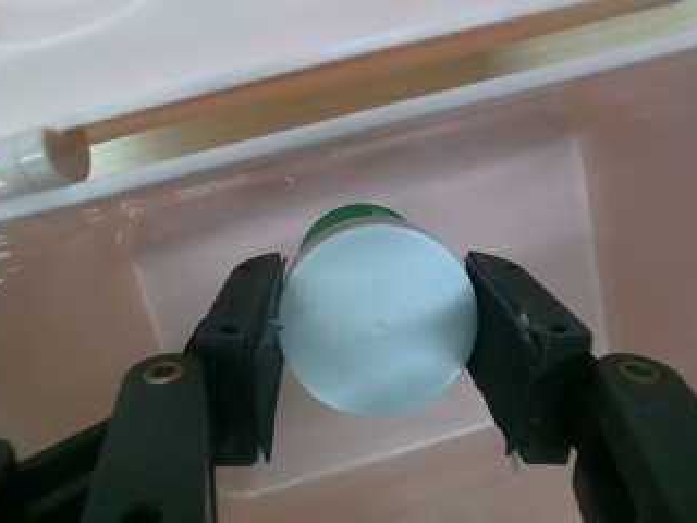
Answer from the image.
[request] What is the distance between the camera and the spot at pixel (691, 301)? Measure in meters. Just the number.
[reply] 0.183
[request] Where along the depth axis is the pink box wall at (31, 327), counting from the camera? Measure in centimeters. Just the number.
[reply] 12.1
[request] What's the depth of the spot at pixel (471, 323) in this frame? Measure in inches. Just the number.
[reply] 3.7
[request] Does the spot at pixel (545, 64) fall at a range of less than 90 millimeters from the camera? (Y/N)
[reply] N.
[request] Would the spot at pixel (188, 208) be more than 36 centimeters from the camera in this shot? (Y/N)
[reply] N.
